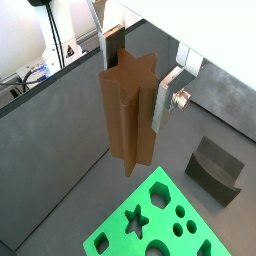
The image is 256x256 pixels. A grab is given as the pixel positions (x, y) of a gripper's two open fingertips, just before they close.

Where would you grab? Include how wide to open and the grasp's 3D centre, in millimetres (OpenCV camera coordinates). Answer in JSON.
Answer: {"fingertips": [[202, 189], [226, 182]], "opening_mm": 71, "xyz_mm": [233, 111, 404]}

